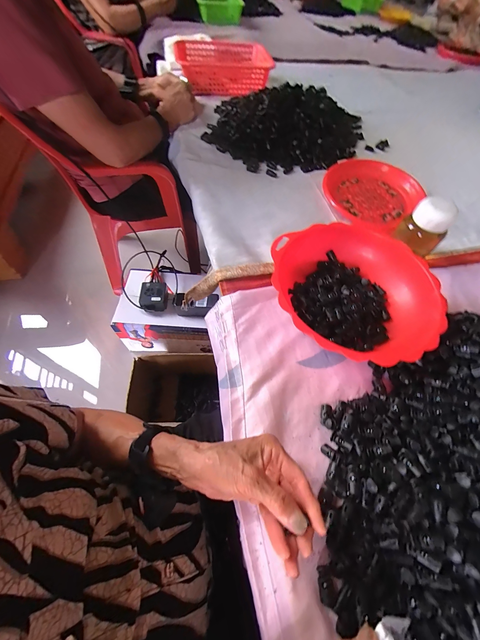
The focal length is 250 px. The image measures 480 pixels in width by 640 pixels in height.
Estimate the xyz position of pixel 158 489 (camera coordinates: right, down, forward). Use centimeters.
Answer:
(-9.9, 20.6, 30.4)

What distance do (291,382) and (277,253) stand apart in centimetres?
19.7

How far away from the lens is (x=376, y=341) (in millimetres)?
384

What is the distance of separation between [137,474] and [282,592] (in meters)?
0.219

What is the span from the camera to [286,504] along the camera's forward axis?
0.734ft

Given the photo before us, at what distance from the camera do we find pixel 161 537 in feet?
0.963

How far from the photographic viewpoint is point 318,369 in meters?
0.370

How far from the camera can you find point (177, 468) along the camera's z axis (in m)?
0.274

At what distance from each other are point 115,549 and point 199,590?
0.414ft

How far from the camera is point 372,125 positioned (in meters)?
0.769

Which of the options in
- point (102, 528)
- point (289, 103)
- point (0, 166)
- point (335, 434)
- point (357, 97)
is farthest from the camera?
point (0, 166)

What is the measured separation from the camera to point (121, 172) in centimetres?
60.1

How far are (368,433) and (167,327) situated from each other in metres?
0.586

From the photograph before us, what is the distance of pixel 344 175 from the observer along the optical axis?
0.589 meters

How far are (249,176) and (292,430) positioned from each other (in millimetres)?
551

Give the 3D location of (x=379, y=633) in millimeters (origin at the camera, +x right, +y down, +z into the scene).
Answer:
(112, 251, 200)

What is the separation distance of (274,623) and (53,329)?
1.580 metres

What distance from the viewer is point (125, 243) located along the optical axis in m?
1.121

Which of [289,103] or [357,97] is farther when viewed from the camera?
[357,97]

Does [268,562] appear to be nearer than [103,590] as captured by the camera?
No

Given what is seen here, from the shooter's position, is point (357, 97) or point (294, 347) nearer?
point (294, 347)

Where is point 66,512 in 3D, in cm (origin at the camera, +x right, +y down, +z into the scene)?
(-16.2, 17.9, 23.2)

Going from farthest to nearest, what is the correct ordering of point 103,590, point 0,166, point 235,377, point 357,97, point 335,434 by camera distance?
1. point 0,166
2. point 357,97
3. point 235,377
4. point 335,434
5. point 103,590
